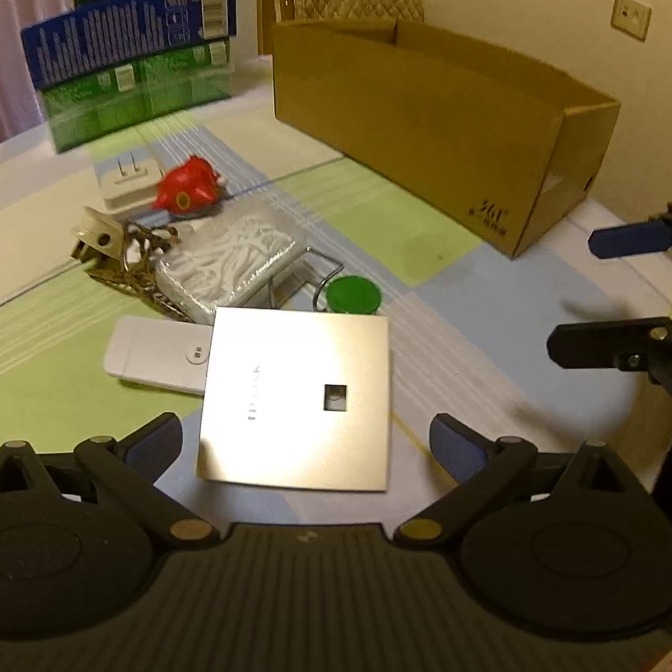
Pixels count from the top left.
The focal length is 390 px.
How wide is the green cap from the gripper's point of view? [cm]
3.1
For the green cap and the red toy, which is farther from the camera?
red toy
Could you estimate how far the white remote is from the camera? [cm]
20.0
